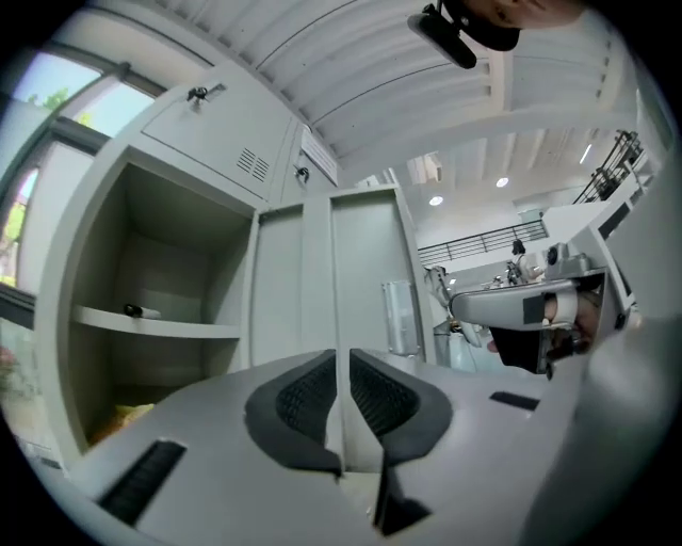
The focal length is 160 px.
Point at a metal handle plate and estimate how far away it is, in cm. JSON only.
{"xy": [400, 314], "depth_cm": 17.9}
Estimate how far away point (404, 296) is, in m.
0.185
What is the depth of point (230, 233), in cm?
35.0
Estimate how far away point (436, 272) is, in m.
1.286
